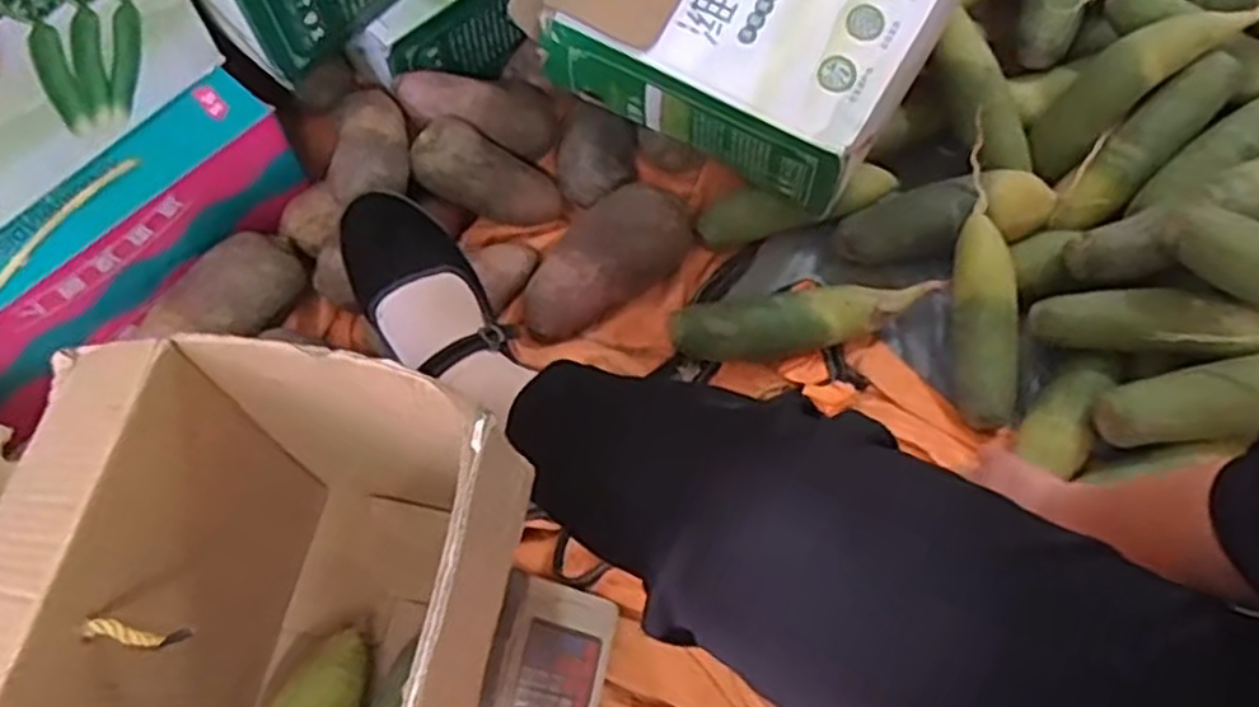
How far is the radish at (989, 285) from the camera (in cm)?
74.0
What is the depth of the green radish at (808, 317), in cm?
74.3
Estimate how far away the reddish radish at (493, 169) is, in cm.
75.7
